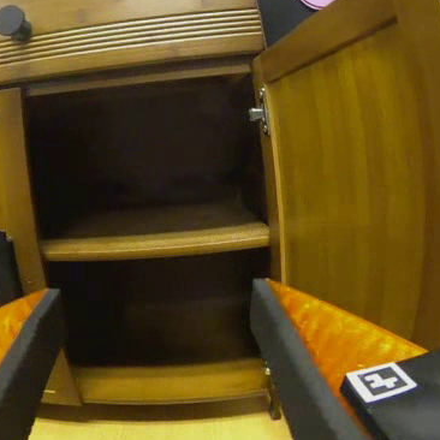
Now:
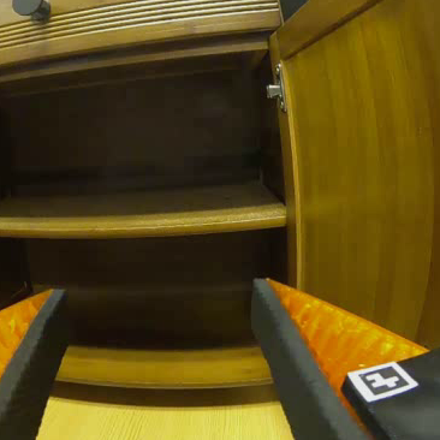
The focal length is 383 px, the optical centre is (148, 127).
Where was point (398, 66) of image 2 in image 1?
[391, 99]
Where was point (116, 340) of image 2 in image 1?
[98, 359]
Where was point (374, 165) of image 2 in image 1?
[363, 192]
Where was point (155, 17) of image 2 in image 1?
[139, 39]
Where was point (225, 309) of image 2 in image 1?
[213, 325]
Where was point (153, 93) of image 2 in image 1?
[129, 110]
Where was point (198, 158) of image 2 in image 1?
[175, 175]
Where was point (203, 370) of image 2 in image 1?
[189, 387]
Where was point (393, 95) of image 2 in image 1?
[385, 126]
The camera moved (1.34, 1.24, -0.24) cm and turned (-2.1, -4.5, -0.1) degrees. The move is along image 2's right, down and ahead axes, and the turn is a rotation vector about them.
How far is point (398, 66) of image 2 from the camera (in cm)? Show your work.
In image 1: (391, 99)
Lens distortion: too large to triangulate
Estimated depth ≈ 16.2 cm
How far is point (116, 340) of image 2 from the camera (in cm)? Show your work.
In image 1: (98, 359)
Lens distortion: too large to triangulate
Estimated depth ≈ 55.7 cm
